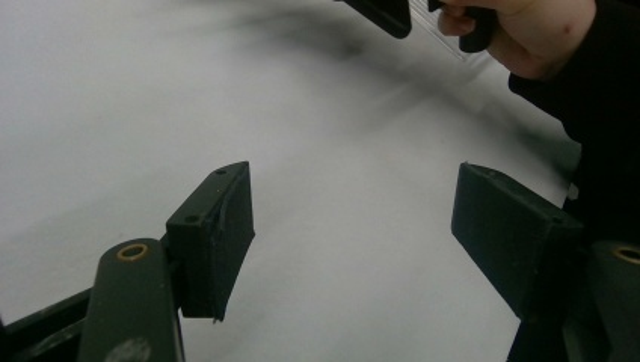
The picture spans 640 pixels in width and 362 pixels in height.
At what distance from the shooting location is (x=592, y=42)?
0.816 ft

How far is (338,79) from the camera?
257 mm

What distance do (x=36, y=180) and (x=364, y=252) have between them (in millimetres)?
165

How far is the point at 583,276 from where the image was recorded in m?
0.07

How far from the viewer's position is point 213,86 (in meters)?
0.21

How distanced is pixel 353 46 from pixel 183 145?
0.18 m

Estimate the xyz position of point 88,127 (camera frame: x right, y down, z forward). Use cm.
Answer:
(-11.8, -2.7, 16.6)

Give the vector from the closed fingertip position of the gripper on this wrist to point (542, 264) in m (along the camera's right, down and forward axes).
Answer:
(0.039, 0.017, -0.040)

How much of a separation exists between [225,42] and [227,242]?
193mm

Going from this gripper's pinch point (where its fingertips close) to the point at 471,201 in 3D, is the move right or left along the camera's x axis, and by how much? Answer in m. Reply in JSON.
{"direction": "right", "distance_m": 0.036}

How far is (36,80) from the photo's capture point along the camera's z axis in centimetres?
16.7

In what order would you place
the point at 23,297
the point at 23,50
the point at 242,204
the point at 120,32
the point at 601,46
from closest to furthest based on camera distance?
the point at 242,204 → the point at 23,297 → the point at 23,50 → the point at 120,32 → the point at 601,46

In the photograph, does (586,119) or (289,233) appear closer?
(289,233)

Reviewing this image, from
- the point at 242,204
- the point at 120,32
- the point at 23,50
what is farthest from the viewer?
the point at 120,32

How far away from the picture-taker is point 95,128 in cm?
16.7

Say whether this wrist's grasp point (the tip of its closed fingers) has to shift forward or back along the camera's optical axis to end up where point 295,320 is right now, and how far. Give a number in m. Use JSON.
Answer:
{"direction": "forward", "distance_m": 0.047}

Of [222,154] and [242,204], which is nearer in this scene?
[242,204]

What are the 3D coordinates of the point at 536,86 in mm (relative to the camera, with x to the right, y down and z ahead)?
(188, -82, 282)

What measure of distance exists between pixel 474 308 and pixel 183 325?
166 millimetres

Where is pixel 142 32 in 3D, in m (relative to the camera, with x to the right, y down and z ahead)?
(-0.113, -0.095, 0.207)

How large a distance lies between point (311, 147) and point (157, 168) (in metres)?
0.09

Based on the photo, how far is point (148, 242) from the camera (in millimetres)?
71

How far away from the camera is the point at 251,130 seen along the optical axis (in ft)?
0.66

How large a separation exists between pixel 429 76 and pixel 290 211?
20.6 cm

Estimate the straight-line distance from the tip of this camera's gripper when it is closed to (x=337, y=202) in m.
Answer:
0.09

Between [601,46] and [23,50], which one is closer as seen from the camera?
[23,50]

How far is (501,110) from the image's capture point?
12.89 inches
